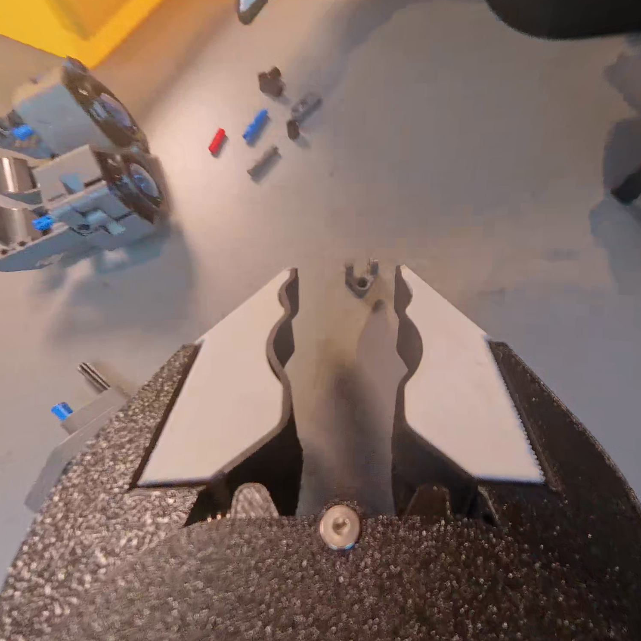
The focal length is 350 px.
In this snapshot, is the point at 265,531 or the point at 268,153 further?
the point at 268,153

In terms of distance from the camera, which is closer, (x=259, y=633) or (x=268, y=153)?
(x=259, y=633)

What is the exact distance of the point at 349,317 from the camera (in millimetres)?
171

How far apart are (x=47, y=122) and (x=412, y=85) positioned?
7.88 inches

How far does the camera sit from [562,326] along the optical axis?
166 mm

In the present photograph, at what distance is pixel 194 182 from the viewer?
0.20 meters

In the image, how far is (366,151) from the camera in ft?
0.66

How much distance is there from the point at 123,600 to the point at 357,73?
10.55 inches

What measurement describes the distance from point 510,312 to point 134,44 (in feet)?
0.94

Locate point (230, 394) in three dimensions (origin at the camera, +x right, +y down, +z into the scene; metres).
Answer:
(-0.020, 0.017, 0.082)

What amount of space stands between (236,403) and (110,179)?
12.5 centimetres

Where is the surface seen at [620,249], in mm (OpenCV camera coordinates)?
(168, -40, 178)

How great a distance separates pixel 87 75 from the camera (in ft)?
0.55

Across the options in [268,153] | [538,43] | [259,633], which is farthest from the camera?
[538,43]

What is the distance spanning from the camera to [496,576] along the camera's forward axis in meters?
0.05

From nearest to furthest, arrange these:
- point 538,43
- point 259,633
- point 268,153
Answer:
point 259,633 < point 268,153 < point 538,43

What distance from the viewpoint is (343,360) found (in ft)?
0.54

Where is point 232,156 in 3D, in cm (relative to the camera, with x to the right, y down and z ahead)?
(-5.0, -9.6, 20.2)

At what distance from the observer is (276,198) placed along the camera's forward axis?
193 mm

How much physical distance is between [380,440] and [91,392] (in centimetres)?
12.9

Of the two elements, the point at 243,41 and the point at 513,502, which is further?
the point at 243,41

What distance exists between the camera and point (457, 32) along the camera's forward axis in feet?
0.76

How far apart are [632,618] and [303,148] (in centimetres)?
21.9
